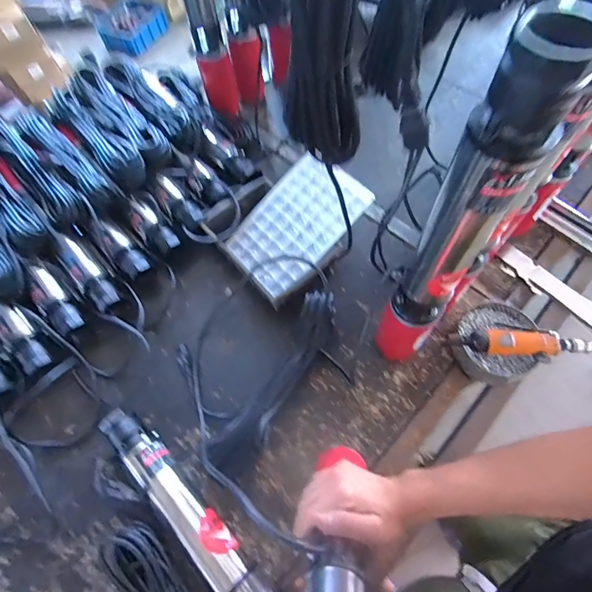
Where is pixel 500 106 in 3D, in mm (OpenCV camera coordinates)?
(139, -129, 250)

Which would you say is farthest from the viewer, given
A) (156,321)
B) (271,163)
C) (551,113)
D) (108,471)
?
(271,163)

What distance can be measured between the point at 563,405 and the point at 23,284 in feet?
3.19

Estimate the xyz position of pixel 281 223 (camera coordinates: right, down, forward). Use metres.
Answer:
(-0.030, -0.149, 0.753)

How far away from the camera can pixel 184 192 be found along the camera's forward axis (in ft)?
2.66

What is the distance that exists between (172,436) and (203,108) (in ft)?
2.66

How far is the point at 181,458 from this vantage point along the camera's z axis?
24.09 inches

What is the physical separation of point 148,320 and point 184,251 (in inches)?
6.12

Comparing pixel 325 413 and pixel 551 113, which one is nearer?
pixel 551 113

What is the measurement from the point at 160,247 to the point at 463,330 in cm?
61.6

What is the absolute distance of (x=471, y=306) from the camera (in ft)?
2.37

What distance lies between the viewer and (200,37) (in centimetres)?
83.1

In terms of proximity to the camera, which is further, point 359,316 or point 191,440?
point 359,316

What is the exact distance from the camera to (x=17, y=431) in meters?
0.60

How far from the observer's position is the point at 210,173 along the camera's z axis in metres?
0.82

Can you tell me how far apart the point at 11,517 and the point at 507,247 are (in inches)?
40.21

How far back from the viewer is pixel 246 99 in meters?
0.99

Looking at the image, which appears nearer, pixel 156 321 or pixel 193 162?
pixel 156 321

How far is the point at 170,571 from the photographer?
1.668 ft

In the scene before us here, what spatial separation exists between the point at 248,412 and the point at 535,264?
25.23 inches

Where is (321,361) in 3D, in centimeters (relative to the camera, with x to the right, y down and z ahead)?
(4.7, 12.0, 67.4)

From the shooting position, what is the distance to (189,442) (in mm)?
627

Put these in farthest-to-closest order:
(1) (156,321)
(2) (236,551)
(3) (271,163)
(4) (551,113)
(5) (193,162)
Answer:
1. (3) (271,163)
2. (5) (193,162)
3. (1) (156,321)
4. (2) (236,551)
5. (4) (551,113)
